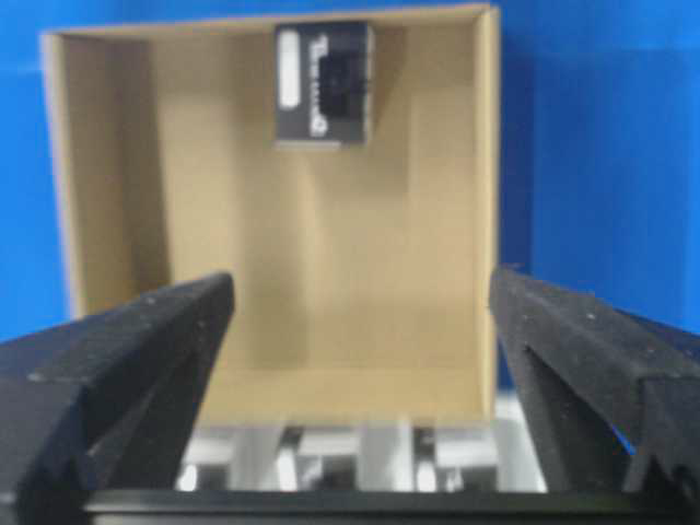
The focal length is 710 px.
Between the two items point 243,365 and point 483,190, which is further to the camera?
point 243,365

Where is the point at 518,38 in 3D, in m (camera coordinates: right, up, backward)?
(0.092, 0.124, -0.378)

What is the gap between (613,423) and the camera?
0.107m

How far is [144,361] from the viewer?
109 millimetres

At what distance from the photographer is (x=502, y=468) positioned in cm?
41.9

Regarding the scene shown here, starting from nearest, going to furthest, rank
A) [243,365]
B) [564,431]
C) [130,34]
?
1. [564,431]
2. [130,34]
3. [243,365]

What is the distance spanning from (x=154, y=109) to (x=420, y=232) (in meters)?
0.166

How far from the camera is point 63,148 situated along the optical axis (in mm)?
352

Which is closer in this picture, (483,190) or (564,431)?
(564,431)

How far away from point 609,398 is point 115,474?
8.0cm

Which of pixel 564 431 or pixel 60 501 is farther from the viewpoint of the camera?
pixel 564 431

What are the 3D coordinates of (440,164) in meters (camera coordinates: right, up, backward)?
(0.053, 0.060, -0.397)

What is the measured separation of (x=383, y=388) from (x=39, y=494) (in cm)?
34.4

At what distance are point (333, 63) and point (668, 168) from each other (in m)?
0.195

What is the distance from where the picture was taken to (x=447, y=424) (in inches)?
15.58

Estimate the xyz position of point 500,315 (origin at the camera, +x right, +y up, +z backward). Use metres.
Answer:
(0.034, -0.010, -0.157)

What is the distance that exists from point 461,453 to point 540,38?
0.234 metres

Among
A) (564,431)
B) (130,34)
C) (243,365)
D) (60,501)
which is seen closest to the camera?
(60,501)

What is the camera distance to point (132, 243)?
0.423m

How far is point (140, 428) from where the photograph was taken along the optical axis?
4.91 inches

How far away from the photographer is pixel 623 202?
39.5 cm

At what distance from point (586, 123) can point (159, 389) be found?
322 mm

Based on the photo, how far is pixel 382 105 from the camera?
39.1 cm
